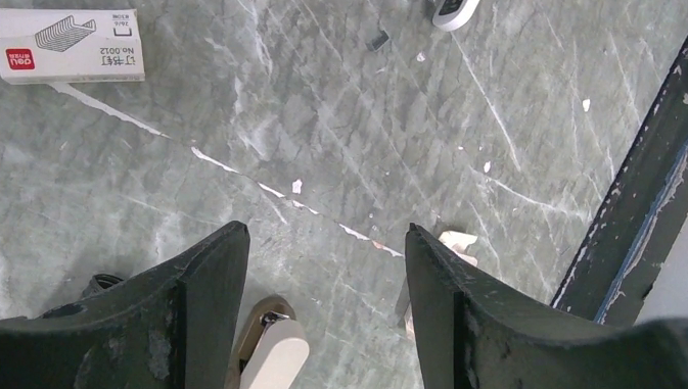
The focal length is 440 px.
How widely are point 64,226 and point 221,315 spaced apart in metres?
0.141

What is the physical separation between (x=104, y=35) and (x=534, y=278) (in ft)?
1.120

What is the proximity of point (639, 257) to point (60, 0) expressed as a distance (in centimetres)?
47.8

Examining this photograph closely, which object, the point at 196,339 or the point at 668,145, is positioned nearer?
the point at 196,339

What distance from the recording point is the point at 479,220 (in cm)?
32.4

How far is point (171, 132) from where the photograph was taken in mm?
223

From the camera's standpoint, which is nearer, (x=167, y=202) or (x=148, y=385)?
(x=148, y=385)

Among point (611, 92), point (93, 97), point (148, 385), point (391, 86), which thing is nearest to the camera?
point (148, 385)

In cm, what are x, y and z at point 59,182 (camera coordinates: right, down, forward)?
(-13.5, -0.6, 20.8)

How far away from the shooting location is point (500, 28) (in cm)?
29.5

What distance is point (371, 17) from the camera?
25.5cm

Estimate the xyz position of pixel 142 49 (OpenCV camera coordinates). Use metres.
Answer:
(-0.097, -0.070, 0.210)

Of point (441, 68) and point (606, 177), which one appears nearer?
point (441, 68)

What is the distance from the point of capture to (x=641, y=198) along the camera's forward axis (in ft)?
1.305

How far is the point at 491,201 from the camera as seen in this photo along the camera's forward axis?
324 millimetres

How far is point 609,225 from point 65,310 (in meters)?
0.420

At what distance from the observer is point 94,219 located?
0.713 ft

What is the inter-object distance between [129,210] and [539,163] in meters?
0.284

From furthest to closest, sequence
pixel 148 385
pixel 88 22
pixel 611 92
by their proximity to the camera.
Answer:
pixel 611 92
pixel 88 22
pixel 148 385

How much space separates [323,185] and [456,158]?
9.9 centimetres

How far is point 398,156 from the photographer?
0.927 feet

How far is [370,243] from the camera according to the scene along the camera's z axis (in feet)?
0.946

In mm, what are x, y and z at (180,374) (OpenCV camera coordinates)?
(-33, 36, 89)
